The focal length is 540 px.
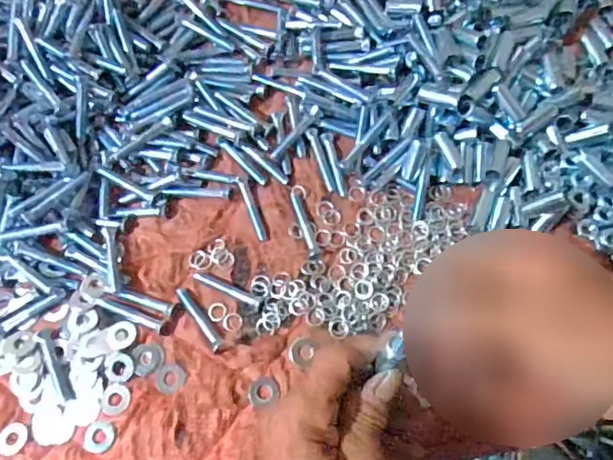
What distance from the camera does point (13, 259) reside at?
423 millimetres

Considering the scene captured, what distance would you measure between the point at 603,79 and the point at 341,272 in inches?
10.92

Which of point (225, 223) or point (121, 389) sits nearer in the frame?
point (121, 389)

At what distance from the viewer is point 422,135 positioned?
0.442 m

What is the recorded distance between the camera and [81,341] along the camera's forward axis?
0.408m

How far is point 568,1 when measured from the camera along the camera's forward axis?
1.513 feet

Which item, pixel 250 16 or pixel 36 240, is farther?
pixel 250 16

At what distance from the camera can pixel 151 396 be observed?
0.395 m

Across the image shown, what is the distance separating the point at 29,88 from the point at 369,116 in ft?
0.922

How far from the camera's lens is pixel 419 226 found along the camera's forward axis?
0.427 meters

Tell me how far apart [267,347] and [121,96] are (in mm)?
243

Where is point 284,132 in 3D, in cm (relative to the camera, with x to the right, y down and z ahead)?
(-1.8, -8.2, 45.5)

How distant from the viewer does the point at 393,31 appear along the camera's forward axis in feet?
1.491

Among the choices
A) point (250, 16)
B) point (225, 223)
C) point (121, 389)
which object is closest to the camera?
point (121, 389)

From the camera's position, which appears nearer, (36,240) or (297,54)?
(36,240)

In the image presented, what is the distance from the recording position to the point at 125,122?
0.455 m

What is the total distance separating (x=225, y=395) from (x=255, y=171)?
176 millimetres

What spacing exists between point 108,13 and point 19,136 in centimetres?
12.6

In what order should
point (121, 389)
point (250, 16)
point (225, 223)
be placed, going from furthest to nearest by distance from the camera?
point (250, 16)
point (225, 223)
point (121, 389)

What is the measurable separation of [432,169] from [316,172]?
0.094 m

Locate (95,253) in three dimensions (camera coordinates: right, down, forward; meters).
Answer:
(-0.167, 0.019, 0.428)

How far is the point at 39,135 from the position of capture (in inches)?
17.37

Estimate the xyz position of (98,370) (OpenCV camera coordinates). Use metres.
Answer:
(-0.153, 0.103, 0.399)
